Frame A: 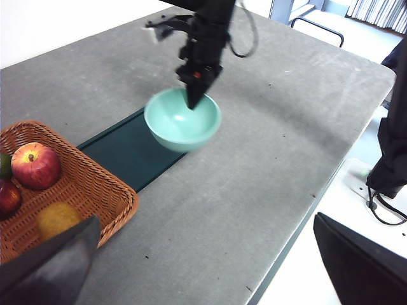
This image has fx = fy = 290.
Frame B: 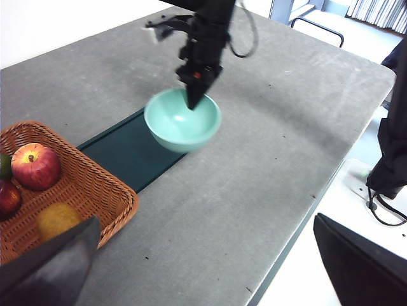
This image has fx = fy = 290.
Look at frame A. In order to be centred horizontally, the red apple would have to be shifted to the right.
